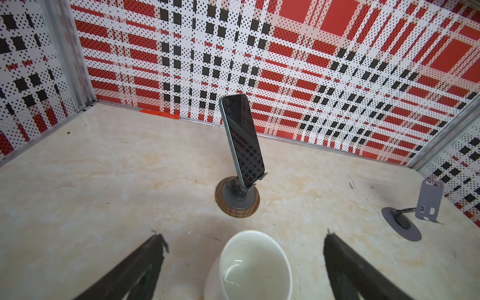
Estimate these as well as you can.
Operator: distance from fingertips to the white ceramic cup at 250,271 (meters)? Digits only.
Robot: 0.182
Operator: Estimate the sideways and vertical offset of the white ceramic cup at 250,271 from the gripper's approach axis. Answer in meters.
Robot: right: 0.012 and down: 0.165
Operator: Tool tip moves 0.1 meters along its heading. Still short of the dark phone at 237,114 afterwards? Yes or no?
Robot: Yes.
